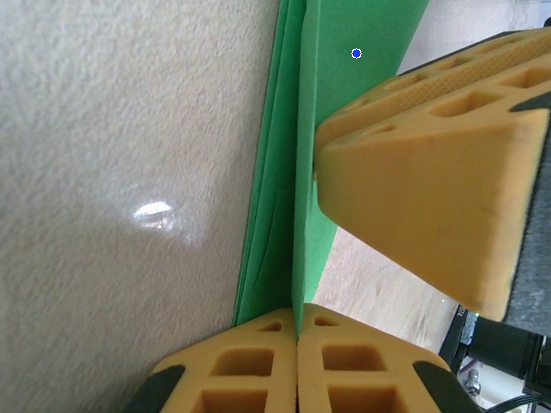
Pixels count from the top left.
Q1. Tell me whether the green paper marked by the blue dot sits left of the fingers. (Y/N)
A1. N

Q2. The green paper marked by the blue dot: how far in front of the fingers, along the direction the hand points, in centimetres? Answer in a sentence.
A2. Projected onto the approach axis, the distance from the fingertips to the green paper marked by the blue dot comes to 2.9 centimetres.

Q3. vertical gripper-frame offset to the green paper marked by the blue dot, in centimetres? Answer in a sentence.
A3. Measured in the wrist cam image, the green paper marked by the blue dot's vertical distance from the end effector's aim line is 6.3 centimetres up.

